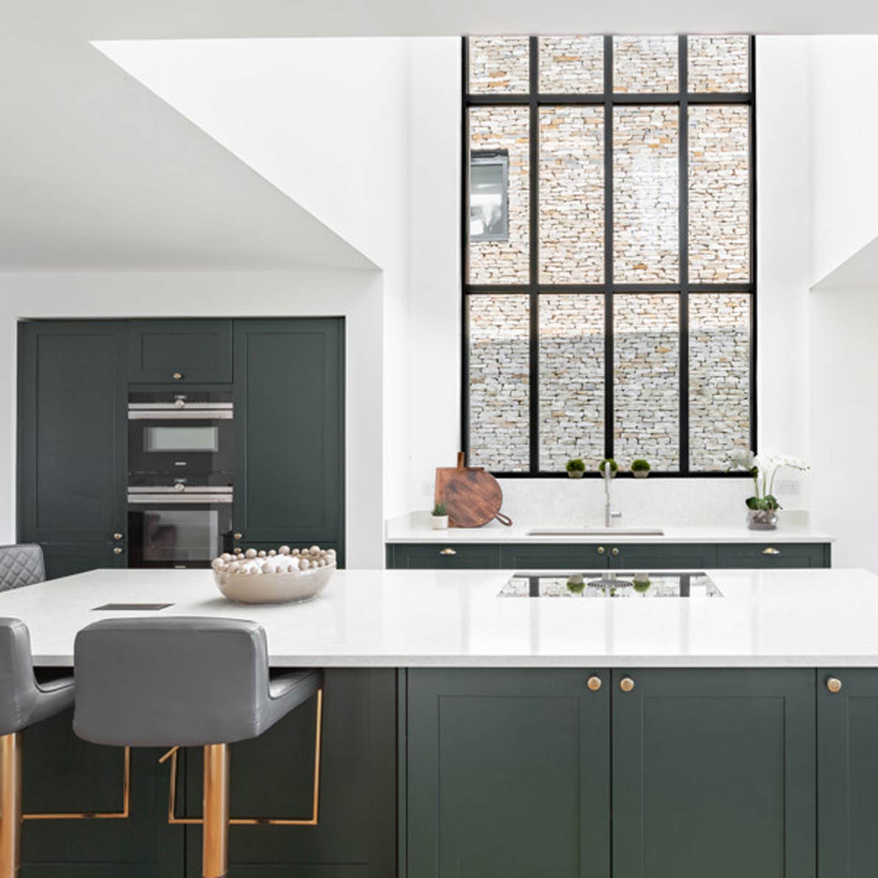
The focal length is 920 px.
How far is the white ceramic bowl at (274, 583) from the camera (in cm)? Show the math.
Edges: (214, 579), (334, 572)
Physical span ≈ 38.1 cm
Apparent span = √((334 - 214)² + (579 - 572)²) = 120 px
Depth = focal length × physical span / apparent span = 920 × 38.1 / 120 = 292.1 cm
